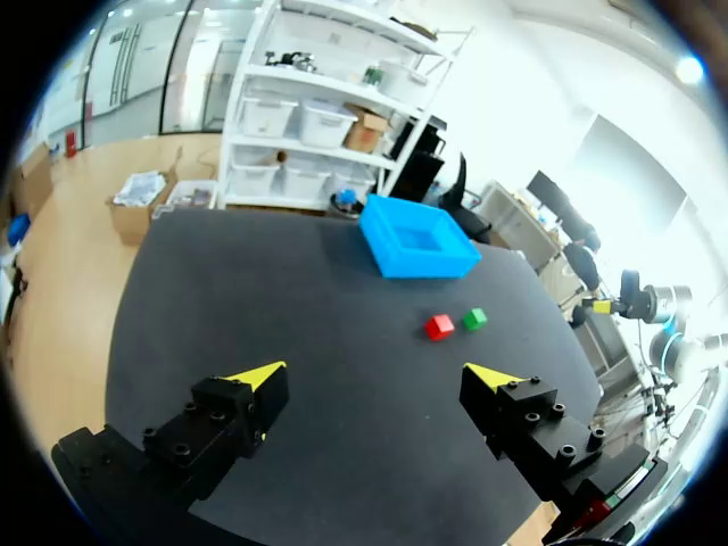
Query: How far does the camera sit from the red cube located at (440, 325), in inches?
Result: I'd estimate 14.2 in.
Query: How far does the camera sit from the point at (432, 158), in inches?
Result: I'd estimate 65.4 in.
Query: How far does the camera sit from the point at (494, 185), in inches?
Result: I'd estimate 95.4 in.
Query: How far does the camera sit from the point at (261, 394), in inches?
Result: I'd estimate 3.1 in.
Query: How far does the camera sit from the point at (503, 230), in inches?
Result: I'd estimate 118.7 in.
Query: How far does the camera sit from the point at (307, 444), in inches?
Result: I'd estimate 8.0 in.
